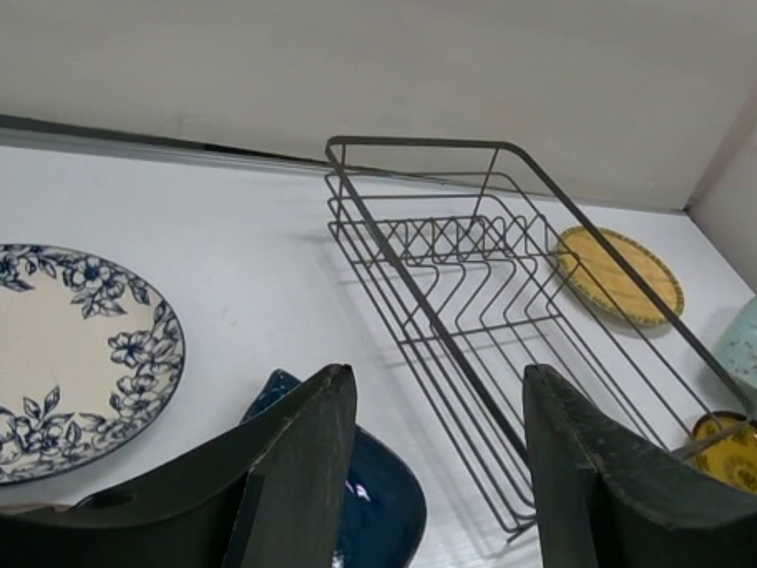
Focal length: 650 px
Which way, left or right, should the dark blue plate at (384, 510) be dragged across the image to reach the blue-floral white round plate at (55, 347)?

left

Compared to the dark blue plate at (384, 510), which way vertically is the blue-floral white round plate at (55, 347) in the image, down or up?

up

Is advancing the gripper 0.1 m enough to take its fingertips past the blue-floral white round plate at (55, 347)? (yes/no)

No.

